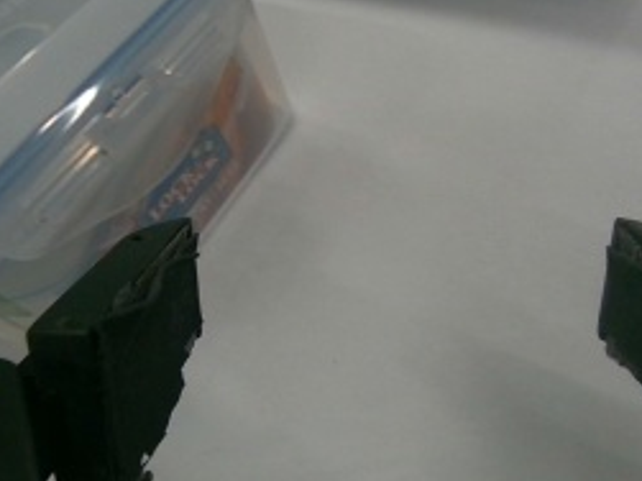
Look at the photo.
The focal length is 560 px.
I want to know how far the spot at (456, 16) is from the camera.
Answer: 20.2 centimetres
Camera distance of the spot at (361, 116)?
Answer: 18.7 centimetres
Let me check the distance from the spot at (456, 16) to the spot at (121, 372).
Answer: 18.1 centimetres
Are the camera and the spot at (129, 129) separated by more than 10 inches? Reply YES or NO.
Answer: NO
